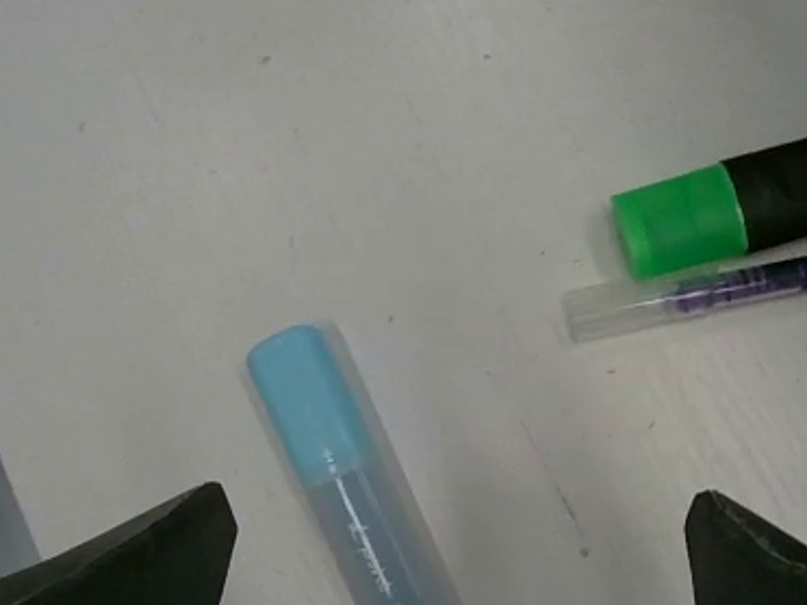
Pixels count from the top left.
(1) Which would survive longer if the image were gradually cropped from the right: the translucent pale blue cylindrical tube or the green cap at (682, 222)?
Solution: The translucent pale blue cylindrical tube
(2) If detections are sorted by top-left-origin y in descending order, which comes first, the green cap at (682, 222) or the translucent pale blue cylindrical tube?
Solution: The translucent pale blue cylindrical tube
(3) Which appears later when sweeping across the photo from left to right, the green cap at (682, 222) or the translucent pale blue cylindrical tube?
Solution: The green cap
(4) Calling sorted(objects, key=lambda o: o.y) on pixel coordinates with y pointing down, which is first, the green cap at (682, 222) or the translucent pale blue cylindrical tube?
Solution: The green cap
